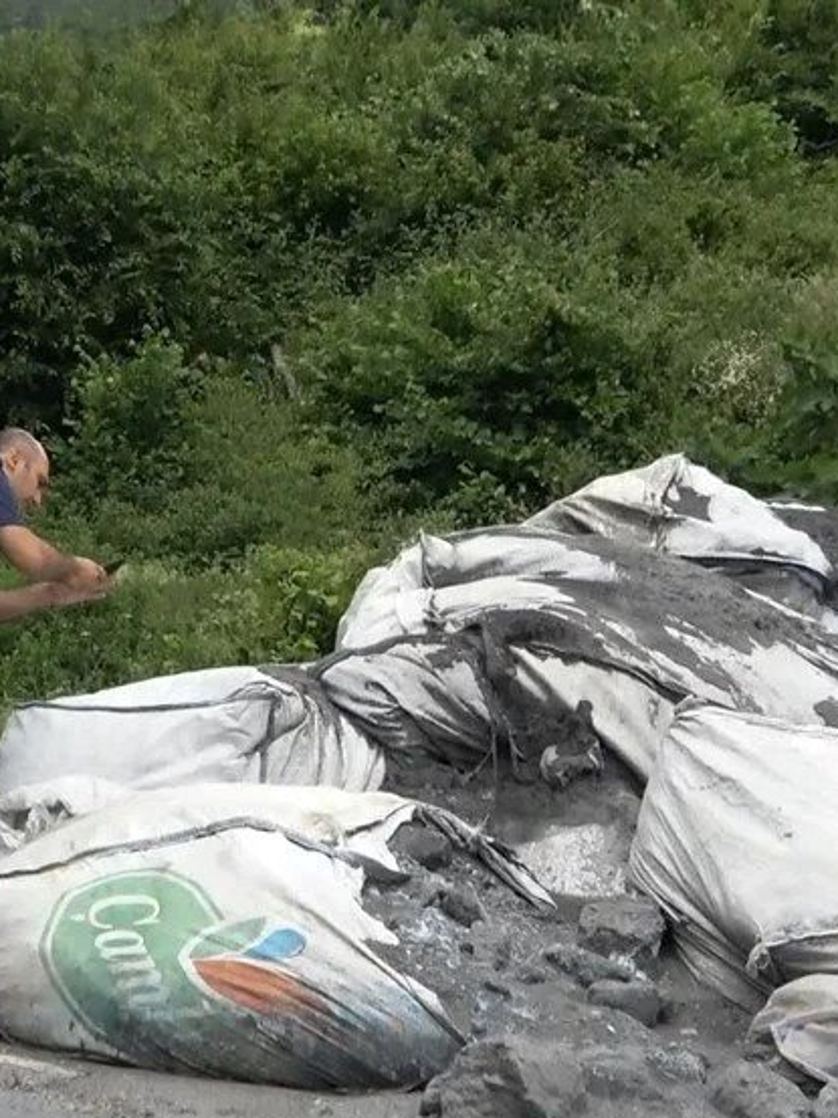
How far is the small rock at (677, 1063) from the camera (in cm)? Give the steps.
Endpoints: (647, 1061), (707, 1064)
True size ≈ 12.8 cm
Size in the image = √((707 − 647)² + (1064 − 1061)²) = 60 px
Focal length ≈ 2280 px
Depth = focal length × true size ÷ size in the image = 2280 × 12.8 ÷ 60 = 486.4 cm
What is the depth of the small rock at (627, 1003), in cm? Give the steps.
Endpoints: (589, 986), (662, 1016)
True size ≈ 18.2 cm
Size in the image = √((662 − 589)² + (1016 − 986)²) = 79 px
Depth = focal length × true size ÷ size in the image = 2280 × 18.2 ÷ 79 = 525.3 cm
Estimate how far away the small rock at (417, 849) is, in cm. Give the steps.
Endpoints: (396, 830), (451, 859)
True size ≈ 15.3 cm
Size in the image = √((451 − 396)² + (859 − 830)²) = 62 px
Depth = focal length × true size ÷ size in the image = 2280 × 15.3 ÷ 62 = 562.6 cm
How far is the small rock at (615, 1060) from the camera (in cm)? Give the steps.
Endpoints: (563, 1043), (658, 1062)
True size ≈ 20.3 cm
Size in the image = √((658 − 563)² + (1062 − 1043)²) = 97 px
Depth = focal length × true size ÷ size in the image = 2280 × 20.3 ÷ 97 = 477.2 cm
